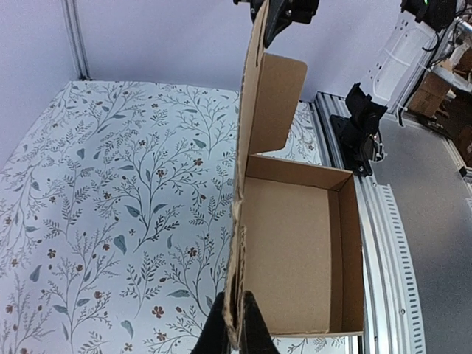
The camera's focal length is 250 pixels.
- the tray seen at (296, 250) lateral side: Right
- the tray seen at (296, 250) distance along gripper axis: 9 inches
